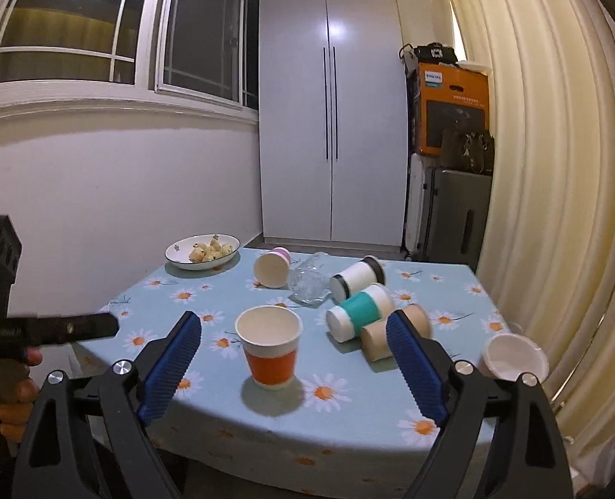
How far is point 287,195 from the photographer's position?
1.794m

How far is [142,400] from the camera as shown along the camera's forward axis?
0.198 feet

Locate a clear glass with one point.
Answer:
(310, 283)

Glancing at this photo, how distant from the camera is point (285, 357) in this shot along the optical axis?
0.270 m

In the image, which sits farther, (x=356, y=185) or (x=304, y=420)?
(x=356, y=185)

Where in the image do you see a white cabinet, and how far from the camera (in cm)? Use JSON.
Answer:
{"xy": [329, 112], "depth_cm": 153.6}

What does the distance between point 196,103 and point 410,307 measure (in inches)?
47.11

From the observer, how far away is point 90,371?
12.42 inches

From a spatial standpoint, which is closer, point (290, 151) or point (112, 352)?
point (112, 352)

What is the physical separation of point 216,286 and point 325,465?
0.414 meters

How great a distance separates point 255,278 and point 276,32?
177.6cm

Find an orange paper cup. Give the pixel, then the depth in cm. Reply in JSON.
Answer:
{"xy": [272, 349], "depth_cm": 25.6}

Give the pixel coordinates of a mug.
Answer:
(513, 357)

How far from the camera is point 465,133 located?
102.8cm

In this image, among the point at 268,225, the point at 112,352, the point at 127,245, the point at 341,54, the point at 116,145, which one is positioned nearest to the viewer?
the point at 112,352

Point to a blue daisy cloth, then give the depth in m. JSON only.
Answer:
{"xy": [338, 411], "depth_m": 0.265}

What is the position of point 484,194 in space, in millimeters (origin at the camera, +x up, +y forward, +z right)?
(263, 1051, 866)

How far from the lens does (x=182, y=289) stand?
0.518 m

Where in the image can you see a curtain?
(551,176)

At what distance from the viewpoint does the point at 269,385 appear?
288 mm

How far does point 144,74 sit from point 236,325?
3.313 ft

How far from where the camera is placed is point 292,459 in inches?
9.90

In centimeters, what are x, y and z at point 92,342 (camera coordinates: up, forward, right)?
(-16.5, 32.1, -36.9)
